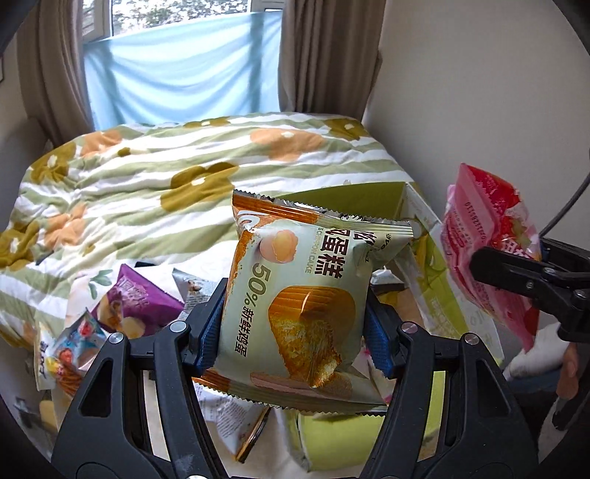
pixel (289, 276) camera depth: 9.0 cm
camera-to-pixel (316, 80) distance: 108.2 cm
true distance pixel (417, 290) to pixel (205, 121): 121.5 cm
